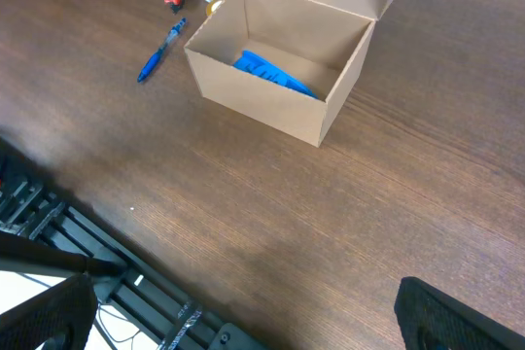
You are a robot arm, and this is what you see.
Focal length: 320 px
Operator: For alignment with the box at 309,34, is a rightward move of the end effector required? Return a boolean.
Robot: true
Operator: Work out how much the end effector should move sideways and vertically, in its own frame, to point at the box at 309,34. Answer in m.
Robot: 0.086 meters right / 0.066 meters up
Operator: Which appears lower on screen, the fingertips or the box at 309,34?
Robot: the fingertips
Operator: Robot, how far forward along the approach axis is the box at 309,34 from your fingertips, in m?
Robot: 0.417 meters
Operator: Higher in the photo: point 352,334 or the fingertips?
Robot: the fingertips
